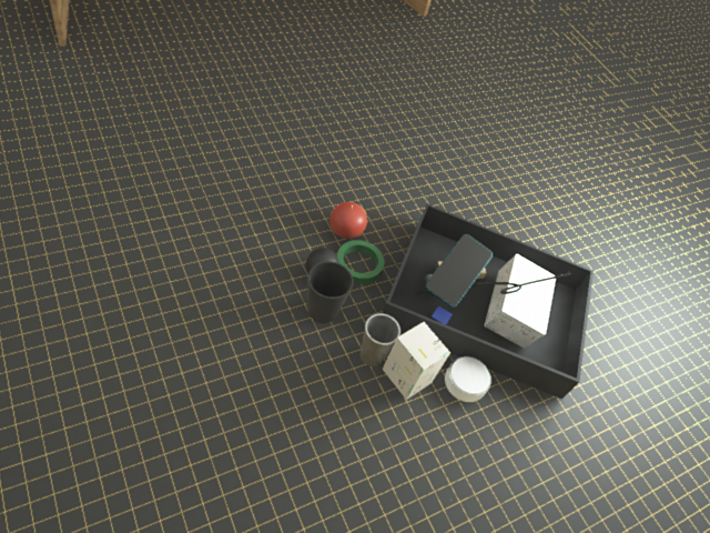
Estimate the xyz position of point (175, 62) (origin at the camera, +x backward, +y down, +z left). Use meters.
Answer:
(-1.618, -0.531, 0.466)

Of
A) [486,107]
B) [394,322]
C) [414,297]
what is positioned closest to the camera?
[394,322]

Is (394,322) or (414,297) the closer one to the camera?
(394,322)

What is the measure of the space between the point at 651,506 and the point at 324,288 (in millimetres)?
737

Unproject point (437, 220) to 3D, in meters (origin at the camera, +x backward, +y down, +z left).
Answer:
(-1.389, -0.105, -0.189)

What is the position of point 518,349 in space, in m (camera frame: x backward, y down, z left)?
(-1.266, 0.172, -0.342)

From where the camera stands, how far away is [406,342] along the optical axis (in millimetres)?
1085

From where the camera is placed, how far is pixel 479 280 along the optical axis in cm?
135.9

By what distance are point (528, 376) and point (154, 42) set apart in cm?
127.6

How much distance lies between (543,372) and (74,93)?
123.5 centimetres

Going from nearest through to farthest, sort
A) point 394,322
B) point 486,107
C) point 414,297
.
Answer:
1. point 394,322
2. point 414,297
3. point 486,107

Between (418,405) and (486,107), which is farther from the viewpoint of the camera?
(486,107)

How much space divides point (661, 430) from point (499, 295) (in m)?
0.419

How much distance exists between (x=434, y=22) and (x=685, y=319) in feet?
3.931

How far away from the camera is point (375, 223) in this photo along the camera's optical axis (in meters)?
1.408

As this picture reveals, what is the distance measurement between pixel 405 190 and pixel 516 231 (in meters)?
0.288

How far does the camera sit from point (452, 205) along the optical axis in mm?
1490

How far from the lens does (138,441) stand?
102.0cm

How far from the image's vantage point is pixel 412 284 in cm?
131.7

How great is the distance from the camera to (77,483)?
3.168ft

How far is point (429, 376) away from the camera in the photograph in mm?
1133

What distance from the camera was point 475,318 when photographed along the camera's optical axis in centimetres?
129.4
